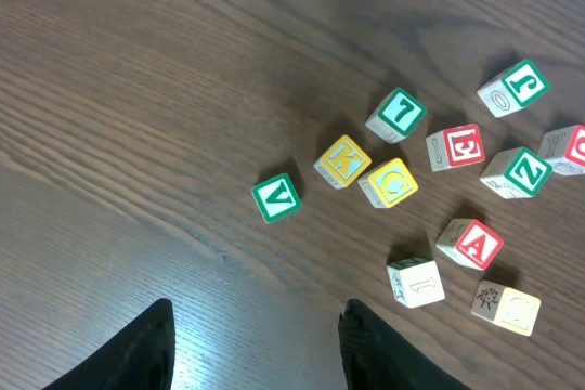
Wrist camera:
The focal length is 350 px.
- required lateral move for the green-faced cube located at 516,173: right
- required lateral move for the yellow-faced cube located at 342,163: right
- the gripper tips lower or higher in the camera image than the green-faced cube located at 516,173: lower
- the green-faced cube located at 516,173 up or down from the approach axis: down
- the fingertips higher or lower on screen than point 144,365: higher
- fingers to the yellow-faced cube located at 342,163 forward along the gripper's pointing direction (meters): 0.184
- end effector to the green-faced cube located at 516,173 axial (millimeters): 181
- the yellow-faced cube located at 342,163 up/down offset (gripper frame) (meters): down 0.025
